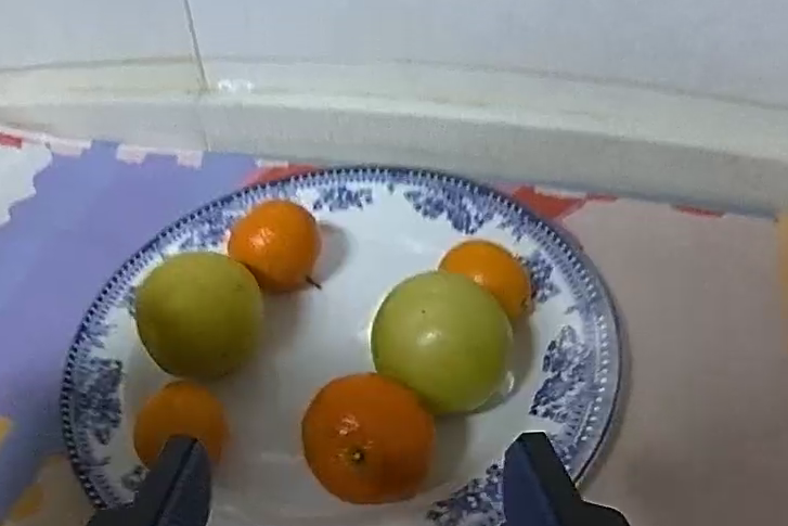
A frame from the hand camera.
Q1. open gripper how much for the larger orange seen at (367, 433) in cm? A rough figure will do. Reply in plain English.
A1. Looks like 4 cm.

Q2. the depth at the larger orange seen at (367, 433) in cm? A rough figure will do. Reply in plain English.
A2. 19 cm or so.

